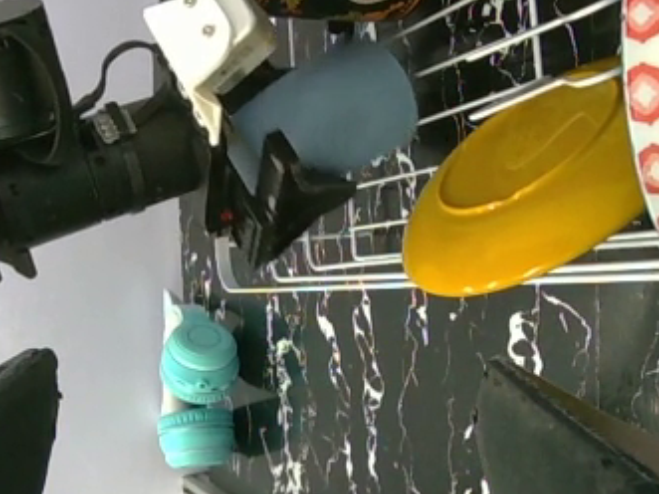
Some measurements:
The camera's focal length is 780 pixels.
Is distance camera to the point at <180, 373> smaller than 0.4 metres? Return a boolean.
false
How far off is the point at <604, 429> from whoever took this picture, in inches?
Its depth is about 4.1 inches.
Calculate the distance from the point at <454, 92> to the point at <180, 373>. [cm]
Roughly 39.5 centimetres.
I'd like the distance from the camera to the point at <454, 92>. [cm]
Its depth is about 49.9 centimetres.
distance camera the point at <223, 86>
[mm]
That's 372 millimetres.
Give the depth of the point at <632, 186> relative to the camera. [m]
The camera is 0.280 metres from the point at <632, 186>.
